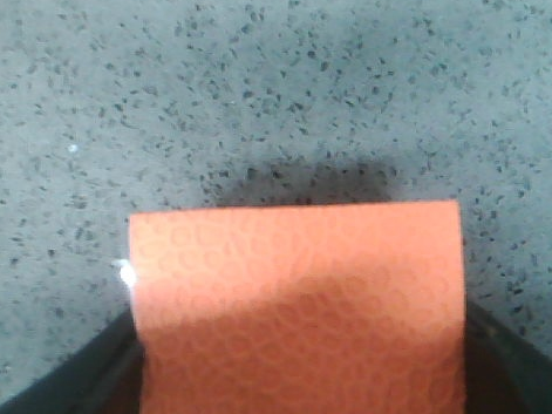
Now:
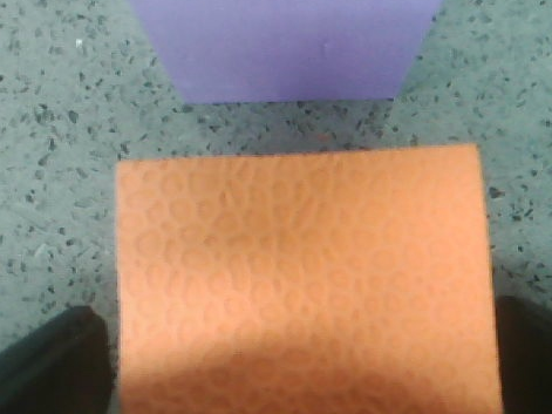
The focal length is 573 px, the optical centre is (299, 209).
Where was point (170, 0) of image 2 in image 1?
out of view
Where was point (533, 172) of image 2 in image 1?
out of view
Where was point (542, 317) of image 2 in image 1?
on the gripper
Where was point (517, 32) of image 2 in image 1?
out of view
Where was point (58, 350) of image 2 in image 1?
on the gripper
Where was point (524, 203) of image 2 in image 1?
out of view
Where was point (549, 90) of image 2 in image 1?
out of view
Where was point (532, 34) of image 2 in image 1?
out of view
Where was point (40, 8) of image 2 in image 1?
out of view
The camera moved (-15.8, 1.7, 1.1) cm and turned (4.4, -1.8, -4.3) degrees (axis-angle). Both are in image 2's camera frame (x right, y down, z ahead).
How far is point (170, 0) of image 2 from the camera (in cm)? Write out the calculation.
Match in image 1: out of view, so can't triangulate
Depth ≈ 10.7 cm
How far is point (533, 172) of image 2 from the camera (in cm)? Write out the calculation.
Match in image 1: out of view, so can't triangulate
Depth ≈ 15.5 cm
